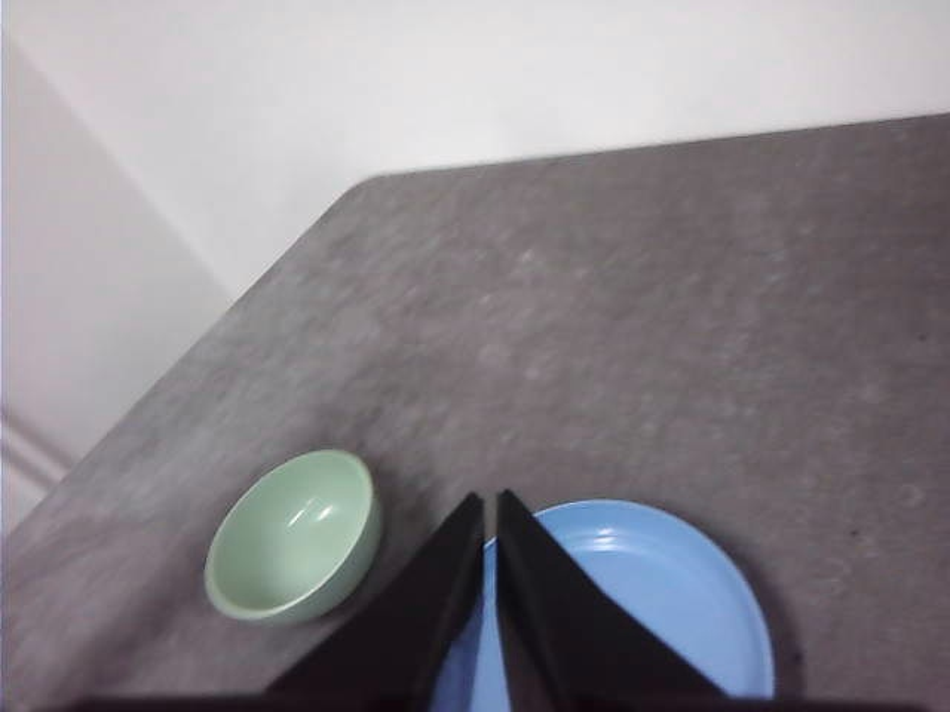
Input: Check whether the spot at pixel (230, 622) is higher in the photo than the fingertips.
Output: no
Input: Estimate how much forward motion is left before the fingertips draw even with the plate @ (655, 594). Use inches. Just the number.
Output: 8.6
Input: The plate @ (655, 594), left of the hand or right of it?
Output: right
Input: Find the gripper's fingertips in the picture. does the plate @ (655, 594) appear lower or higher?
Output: lower
